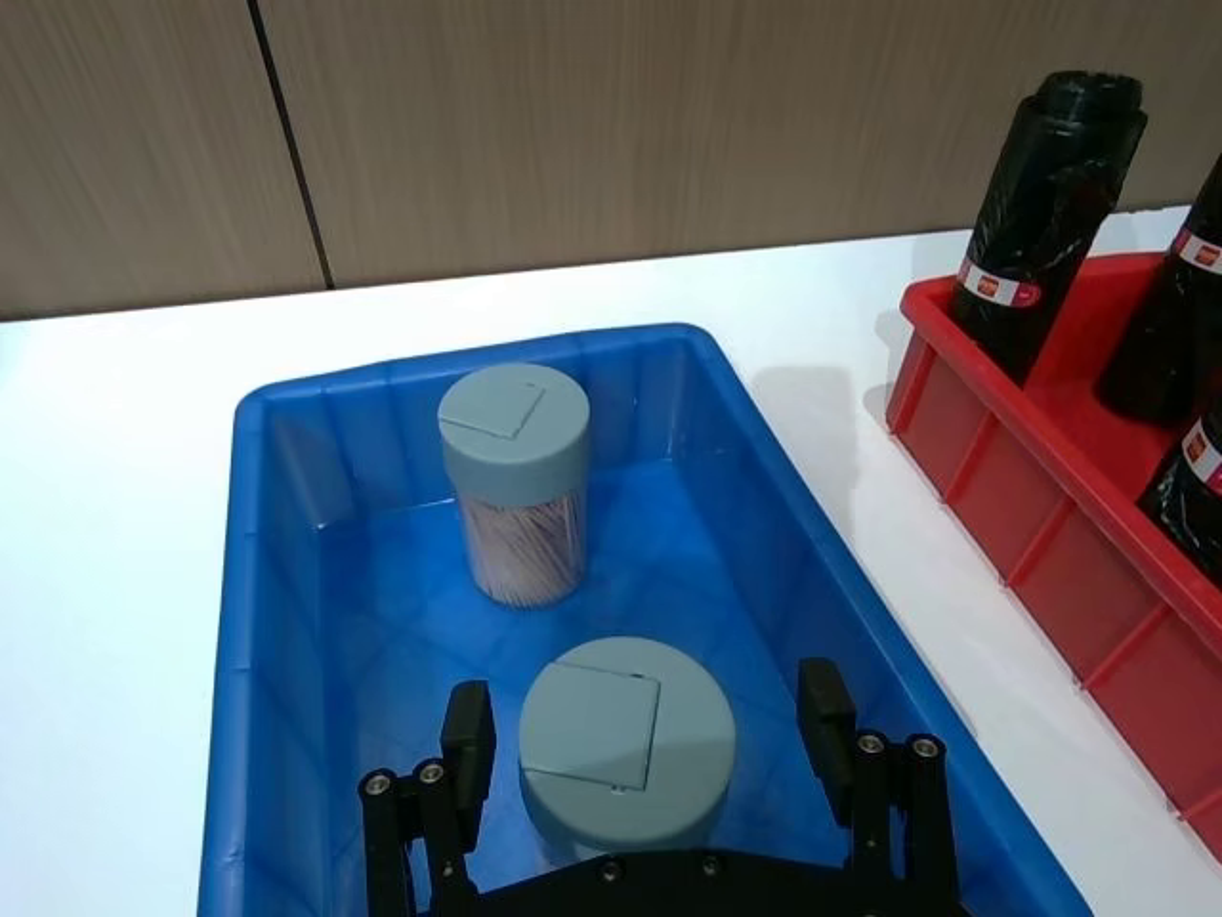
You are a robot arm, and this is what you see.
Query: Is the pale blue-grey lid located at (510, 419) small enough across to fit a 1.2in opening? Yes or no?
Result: no
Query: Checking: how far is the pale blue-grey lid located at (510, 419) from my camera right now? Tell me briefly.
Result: The camera is 9.3in from the pale blue-grey lid located at (510, 419).
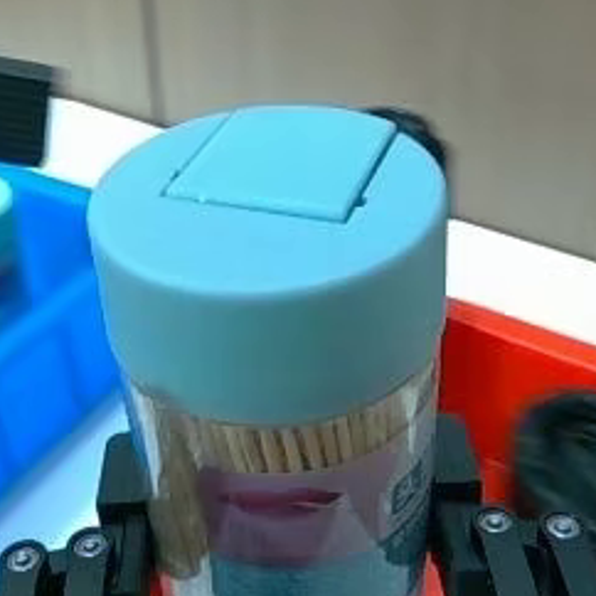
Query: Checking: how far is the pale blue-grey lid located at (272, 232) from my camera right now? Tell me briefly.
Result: The camera is 4.4in from the pale blue-grey lid located at (272, 232).
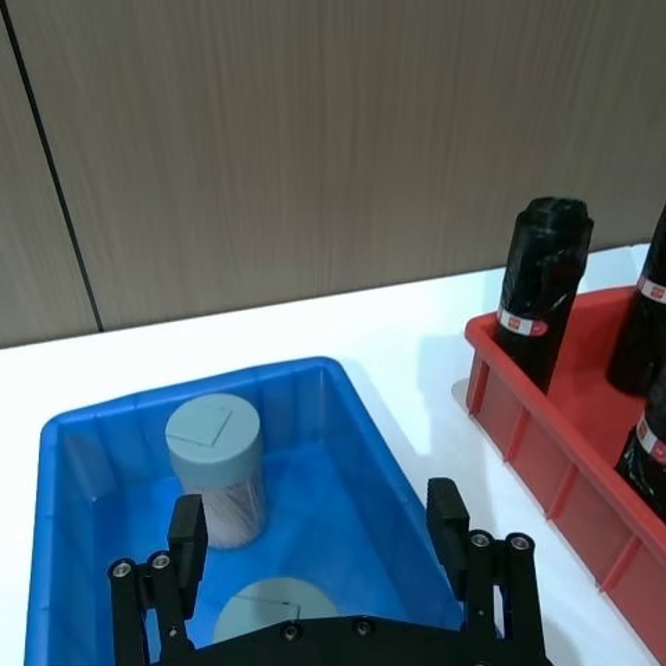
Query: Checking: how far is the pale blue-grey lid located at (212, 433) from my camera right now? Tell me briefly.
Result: The camera is 10.8in from the pale blue-grey lid located at (212, 433).
